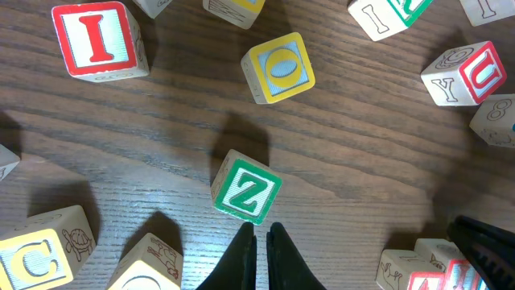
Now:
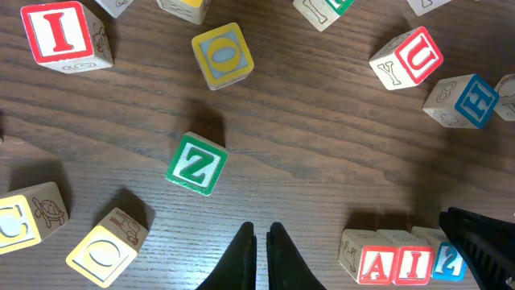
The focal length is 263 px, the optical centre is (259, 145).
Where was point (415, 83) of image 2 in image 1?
[476, 102]
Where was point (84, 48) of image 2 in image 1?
[126, 59]
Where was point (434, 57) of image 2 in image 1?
[498, 75]
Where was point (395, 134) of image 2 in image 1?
[440, 151]
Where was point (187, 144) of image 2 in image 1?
[240, 169]
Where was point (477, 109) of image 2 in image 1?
out of view
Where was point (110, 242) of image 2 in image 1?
[150, 278]
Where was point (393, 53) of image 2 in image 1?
[456, 70]
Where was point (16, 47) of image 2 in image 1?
[36, 50]
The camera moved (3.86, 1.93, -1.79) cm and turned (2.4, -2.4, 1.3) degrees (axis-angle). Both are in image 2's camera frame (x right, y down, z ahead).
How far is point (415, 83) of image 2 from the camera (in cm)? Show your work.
Same point in image 1: (476, 102)
Lens distortion: small
With the camera's turn undone = (476, 102) rotated by (-2.4, 2.4, -1.3) degrees = (493, 107)
Parallax in x = 493 - 415 = 78 px
Pixels from centre = 493 - 259 = 234 px
Depth = (focal length · move right - pixels from centre · move ahead) / parallax = (263 · 3.86 - 234 · (-1.79)) / 78 = (1015.18 - (-418.86)) / 78 = 1434.04 / 78 = 18.4 cm
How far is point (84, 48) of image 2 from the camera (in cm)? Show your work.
Same point in image 1: (126, 59)
Lens distortion: small
With the camera's turn undone = (126, 59) rotated by (-2.4, 2.4, -1.3) degrees = (139, 75)
Parallax in x = 139 - 84 = 55 px
Pixels from centre = 139 - 259 = -120 px
Depth = (focal length · move right - pixels from centre · move ahead) / parallax = (263 · 3.86 - (-120) · (-1.79)) / 55 = (1015.18 - 214.8) / 55 = 800.38 / 55 = 14.6 cm
